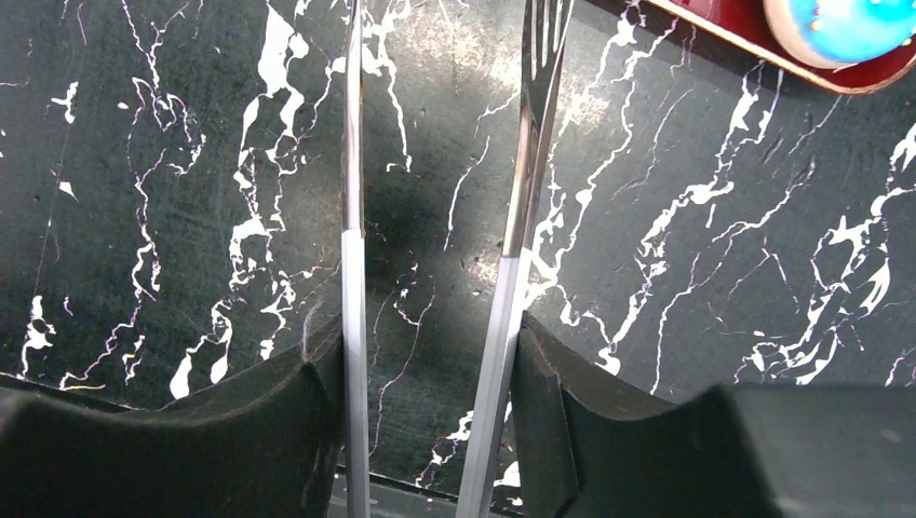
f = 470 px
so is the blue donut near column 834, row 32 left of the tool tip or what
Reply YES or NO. NO
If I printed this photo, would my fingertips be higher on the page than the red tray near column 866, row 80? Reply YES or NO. NO
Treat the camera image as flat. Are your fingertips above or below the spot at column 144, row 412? above
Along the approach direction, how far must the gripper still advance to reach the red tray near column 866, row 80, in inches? 4in
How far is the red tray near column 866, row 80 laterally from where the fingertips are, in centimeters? right 17cm
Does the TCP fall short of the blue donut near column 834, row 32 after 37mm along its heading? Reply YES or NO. YES
